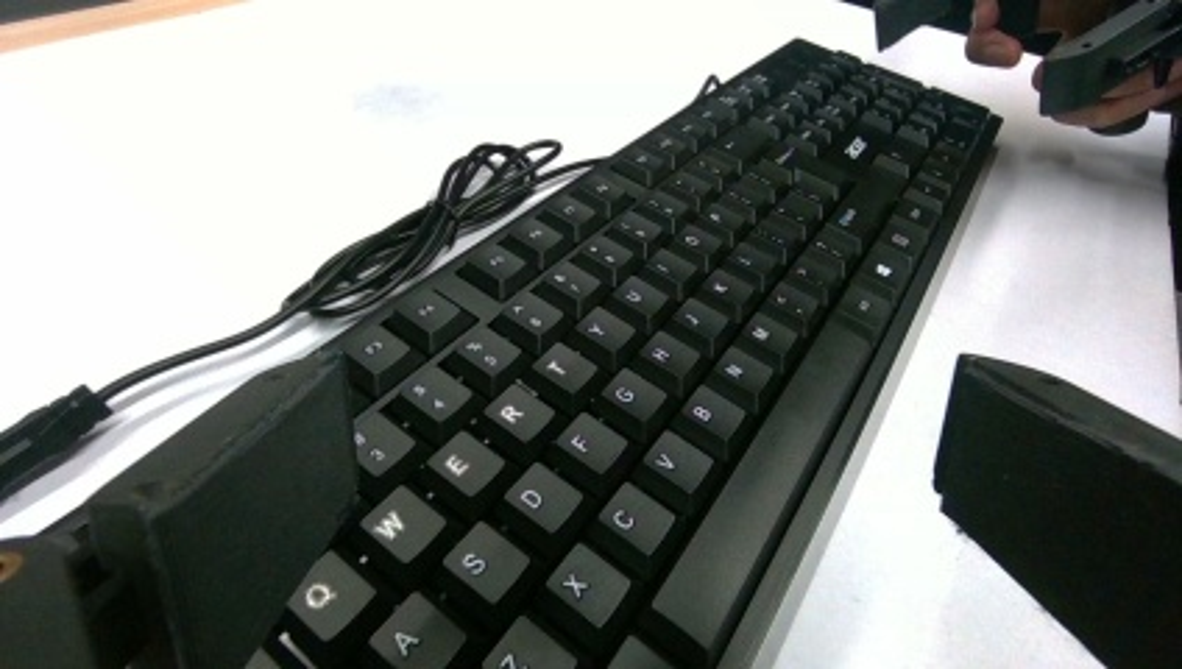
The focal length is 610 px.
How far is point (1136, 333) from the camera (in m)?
0.233
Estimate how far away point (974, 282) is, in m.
0.243
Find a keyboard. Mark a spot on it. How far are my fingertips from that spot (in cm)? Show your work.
Where the fingertips would meet: at (642, 374), depth ≈ 11.4 cm
Keyboard: at (617, 380), depth ≈ 16.2 cm
Forward = object depth - fingertip depth = 16.2 - 11.4 = 4.8 cm
Right of the fingertips ≈ -0.3 cm
Down from the fingertips ≈ 0.5 cm
Total distance = √(forward² + right² + down²) = √(4.8² + (-0.3)² + 0.5²) = 4.8 cm
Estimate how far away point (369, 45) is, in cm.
34.0
